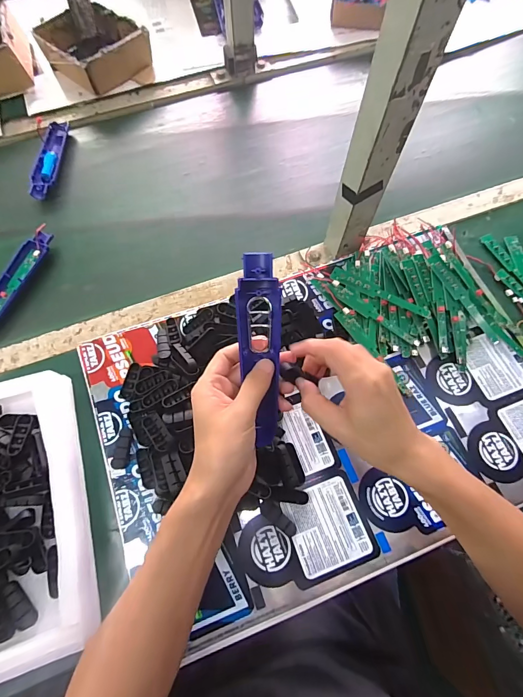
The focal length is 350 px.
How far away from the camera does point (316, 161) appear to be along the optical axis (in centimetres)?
61.3

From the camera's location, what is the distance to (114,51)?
2.050 ft

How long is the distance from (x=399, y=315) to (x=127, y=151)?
0.55 metres

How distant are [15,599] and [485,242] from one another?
74.8 cm

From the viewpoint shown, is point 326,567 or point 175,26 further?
point 175,26

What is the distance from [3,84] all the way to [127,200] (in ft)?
1.12

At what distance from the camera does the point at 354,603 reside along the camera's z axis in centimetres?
46.5

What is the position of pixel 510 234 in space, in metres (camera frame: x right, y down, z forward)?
(0.397, -0.182, 0.558)

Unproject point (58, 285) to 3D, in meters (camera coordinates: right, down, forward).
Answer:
(-0.303, -0.094, 0.522)

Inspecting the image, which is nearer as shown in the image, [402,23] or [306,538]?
[402,23]

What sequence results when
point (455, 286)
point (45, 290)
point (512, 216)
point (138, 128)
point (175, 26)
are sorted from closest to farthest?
point (455, 286) < point (45, 290) < point (512, 216) < point (138, 128) < point (175, 26)

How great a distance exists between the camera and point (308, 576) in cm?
36.9

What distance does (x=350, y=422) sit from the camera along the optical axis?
0.982 feet

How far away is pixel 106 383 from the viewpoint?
1.474ft

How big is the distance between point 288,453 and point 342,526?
9.9 centimetres

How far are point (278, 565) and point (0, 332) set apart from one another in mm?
487

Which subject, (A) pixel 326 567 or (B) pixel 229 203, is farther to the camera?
(B) pixel 229 203

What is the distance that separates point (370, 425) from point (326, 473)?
0.497 feet

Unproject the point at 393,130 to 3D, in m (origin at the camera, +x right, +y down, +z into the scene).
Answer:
(0.128, -0.211, 0.339)

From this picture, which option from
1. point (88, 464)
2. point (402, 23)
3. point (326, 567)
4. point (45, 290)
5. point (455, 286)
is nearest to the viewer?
point (402, 23)

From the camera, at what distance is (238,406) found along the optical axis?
0.971 ft

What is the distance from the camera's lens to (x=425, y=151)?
0.63 metres

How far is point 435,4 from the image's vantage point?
250 millimetres
